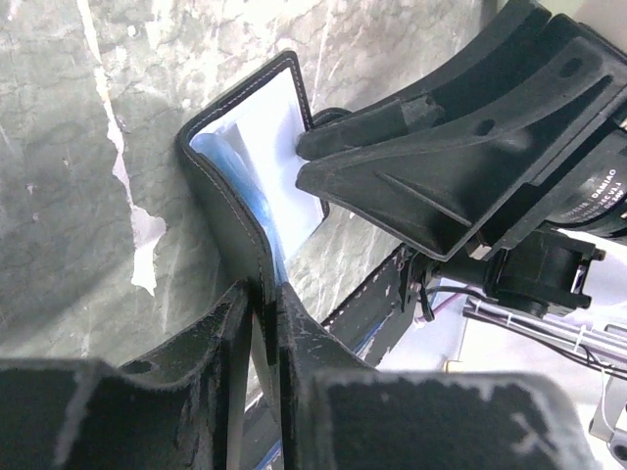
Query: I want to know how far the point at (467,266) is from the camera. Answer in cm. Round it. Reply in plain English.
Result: The point at (467,266) sits 47 cm from the camera.
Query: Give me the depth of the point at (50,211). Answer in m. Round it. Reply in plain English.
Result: The depth of the point at (50,211) is 0.13 m.
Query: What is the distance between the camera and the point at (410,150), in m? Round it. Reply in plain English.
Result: The camera sees the point at (410,150) at a depth of 0.18 m.
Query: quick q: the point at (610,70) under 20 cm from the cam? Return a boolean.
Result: True
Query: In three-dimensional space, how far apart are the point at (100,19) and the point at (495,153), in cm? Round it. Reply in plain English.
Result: The point at (100,19) and the point at (495,153) sit about 15 cm from each other.
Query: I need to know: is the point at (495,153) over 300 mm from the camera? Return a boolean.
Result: False
